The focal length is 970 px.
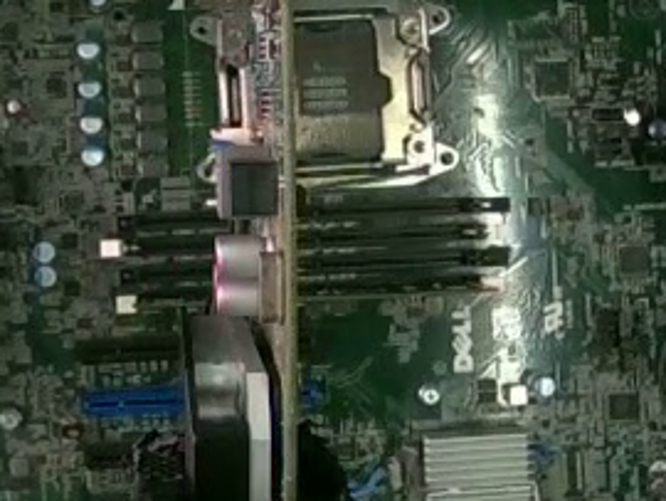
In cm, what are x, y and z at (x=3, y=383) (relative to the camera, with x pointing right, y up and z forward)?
(-12.8, -5.2, 36.9)

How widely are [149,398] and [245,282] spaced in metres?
0.236

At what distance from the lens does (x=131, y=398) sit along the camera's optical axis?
1.225 ft

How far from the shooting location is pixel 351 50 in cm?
38.3

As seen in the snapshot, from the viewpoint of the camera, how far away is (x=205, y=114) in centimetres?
37.5

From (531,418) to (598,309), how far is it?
0.167 ft

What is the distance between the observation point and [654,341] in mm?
413

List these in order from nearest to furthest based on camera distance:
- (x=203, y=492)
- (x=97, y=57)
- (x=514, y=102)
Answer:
(x=203, y=492), (x=97, y=57), (x=514, y=102)

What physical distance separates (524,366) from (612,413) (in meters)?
0.040

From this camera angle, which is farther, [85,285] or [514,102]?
[514,102]

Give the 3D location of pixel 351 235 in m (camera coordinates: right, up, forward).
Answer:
(0.006, 0.006, 0.387)

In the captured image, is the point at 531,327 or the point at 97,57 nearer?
the point at 97,57

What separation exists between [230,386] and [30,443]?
10.28 inches

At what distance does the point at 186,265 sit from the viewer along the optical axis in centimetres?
37.6

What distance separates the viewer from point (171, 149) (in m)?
0.374

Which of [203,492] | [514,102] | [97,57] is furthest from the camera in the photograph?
[514,102]

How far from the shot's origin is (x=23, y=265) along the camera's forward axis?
0.367 metres

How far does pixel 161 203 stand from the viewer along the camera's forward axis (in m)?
0.375

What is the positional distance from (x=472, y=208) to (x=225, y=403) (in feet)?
0.879

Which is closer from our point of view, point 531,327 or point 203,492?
point 203,492

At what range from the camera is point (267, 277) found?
150mm

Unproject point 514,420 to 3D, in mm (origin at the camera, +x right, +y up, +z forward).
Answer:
(70, -67, 404)

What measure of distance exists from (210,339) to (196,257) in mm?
232
